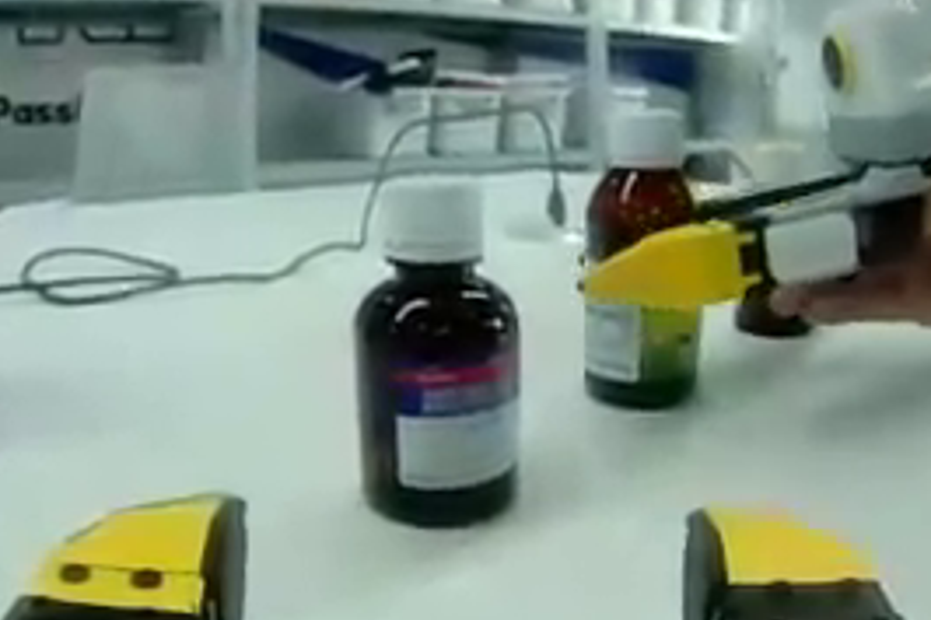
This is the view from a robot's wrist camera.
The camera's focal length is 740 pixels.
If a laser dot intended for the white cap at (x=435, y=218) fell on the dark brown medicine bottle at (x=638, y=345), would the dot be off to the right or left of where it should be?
right
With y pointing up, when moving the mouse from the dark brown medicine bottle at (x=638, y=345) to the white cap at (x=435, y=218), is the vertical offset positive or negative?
positive
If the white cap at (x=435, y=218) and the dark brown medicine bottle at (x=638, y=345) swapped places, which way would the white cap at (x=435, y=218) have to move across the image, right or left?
right
